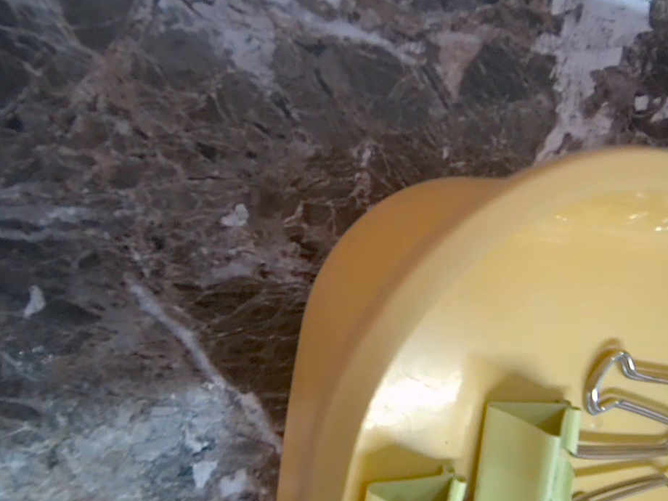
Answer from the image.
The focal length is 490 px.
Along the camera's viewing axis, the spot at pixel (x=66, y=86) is 10.8 centimeters out.
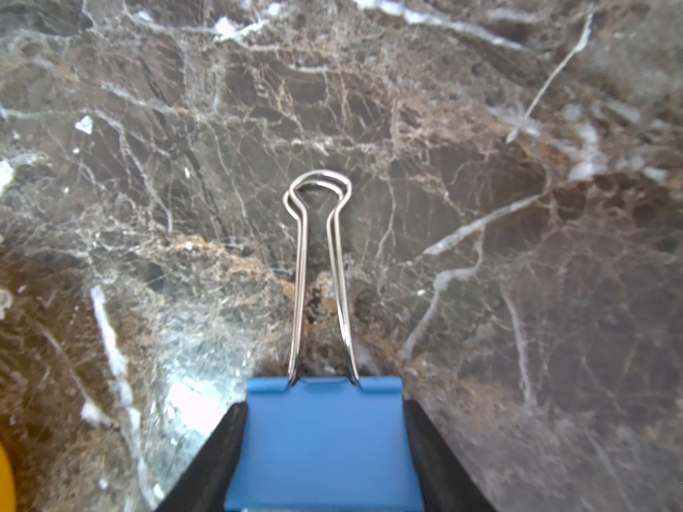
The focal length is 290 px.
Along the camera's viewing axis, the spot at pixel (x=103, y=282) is 9.8 centimeters out.
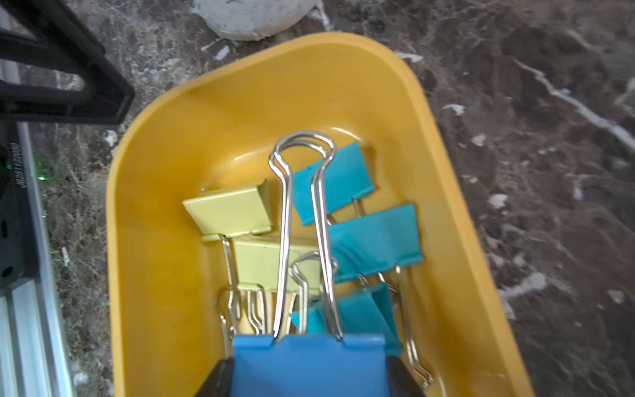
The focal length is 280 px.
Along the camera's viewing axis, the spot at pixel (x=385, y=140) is 17.4 centimeters out.
